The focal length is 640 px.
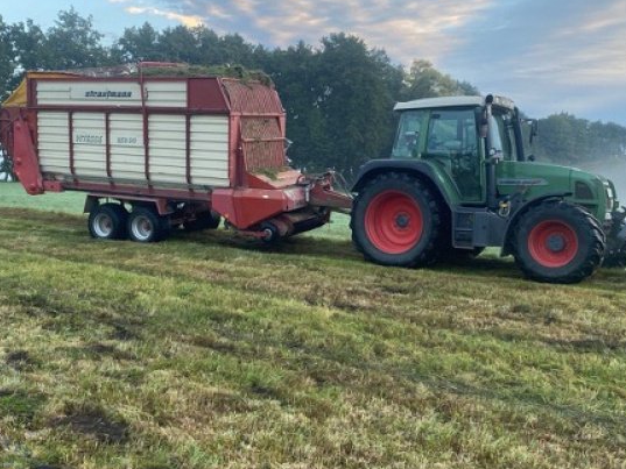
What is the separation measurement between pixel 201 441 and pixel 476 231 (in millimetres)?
5906

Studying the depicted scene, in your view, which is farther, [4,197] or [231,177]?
[4,197]

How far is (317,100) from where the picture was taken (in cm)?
4836

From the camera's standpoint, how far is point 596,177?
8.31 m

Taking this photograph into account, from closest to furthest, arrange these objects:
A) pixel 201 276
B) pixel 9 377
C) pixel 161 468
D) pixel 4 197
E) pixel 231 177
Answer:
pixel 161 468, pixel 9 377, pixel 201 276, pixel 231 177, pixel 4 197

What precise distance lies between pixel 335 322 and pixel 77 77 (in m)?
7.51

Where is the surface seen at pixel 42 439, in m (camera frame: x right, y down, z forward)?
(-1.41, 1.07, 3.31)

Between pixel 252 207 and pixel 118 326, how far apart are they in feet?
14.6

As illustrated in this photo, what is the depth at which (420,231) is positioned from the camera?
903cm

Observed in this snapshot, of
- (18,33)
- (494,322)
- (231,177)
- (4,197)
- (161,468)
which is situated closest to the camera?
(161,468)

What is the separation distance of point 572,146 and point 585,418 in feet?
229

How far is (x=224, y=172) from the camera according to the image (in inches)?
389

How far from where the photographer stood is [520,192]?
841 cm

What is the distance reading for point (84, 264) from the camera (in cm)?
804

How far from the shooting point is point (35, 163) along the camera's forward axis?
1124 centimetres

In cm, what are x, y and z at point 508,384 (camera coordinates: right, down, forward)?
(136, 104, 462)

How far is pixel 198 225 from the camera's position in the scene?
11.7 m

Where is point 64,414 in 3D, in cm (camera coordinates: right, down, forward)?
(-142, 103, 363)

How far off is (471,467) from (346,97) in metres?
45.2

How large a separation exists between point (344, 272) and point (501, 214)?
2.17 meters

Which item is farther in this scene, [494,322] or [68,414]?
[494,322]

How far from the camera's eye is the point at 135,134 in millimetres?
10413

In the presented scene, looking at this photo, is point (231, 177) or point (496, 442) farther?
point (231, 177)
